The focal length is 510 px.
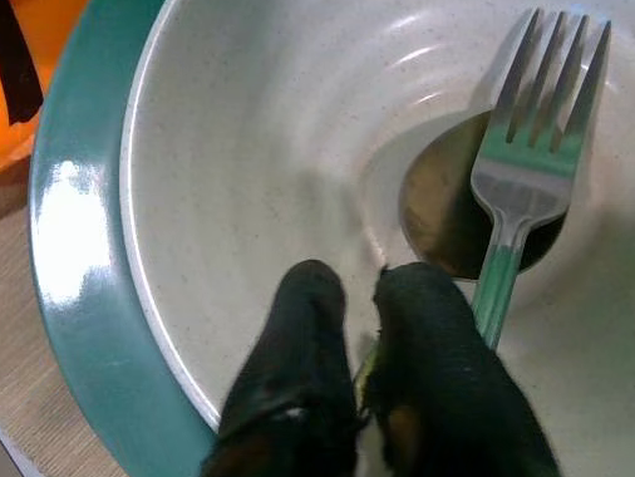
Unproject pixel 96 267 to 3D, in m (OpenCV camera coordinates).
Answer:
(-0.068, 0.009, 0.156)

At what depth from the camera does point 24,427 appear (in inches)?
7.17

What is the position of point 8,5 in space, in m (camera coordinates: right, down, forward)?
(-0.132, -0.100, 0.217)

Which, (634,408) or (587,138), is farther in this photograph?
(587,138)

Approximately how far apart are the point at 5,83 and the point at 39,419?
13.4 centimetres

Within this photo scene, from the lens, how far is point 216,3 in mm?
116

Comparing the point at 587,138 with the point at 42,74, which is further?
the point at 42,74

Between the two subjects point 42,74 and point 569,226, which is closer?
point 569,226

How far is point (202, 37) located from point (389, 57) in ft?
0.17

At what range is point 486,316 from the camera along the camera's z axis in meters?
0.11

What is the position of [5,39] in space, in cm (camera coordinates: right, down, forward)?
(-13.1, -8.4, 21.3)

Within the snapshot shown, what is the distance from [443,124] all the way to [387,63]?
0.02 m

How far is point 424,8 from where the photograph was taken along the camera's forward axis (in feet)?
0.44

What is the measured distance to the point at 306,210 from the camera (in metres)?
0.14

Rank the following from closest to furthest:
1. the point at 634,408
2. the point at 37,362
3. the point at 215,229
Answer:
1. the point at 634,408
2. the point at 215,229
3. the point at 37,362

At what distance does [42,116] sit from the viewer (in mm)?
161

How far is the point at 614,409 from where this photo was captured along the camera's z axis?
0.11 m

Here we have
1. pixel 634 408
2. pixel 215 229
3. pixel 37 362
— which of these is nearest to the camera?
pixel 634 408

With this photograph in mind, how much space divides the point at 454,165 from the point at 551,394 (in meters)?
0.06

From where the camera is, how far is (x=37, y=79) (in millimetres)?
203

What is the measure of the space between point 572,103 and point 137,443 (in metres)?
0.15

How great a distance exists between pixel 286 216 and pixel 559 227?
0.231 ft

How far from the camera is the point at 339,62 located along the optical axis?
141mm
